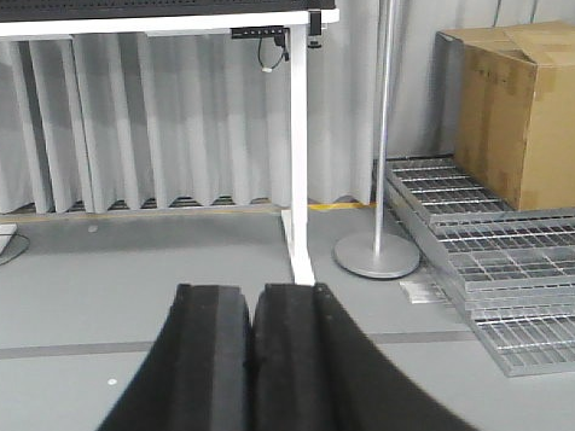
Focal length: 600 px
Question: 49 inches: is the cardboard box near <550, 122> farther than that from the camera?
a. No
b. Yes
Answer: b

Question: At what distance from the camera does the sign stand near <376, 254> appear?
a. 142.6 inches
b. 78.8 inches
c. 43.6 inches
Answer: b

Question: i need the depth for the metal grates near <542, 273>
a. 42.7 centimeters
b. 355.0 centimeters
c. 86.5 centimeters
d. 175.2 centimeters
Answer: d

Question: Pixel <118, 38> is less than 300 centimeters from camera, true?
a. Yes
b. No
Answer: a

